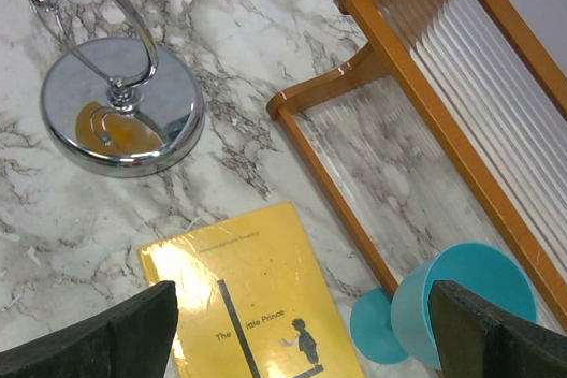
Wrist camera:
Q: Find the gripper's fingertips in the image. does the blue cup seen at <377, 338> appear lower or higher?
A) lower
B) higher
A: A)
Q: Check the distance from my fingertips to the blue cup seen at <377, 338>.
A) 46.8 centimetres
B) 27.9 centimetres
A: B)
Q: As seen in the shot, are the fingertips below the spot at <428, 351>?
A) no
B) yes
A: A)
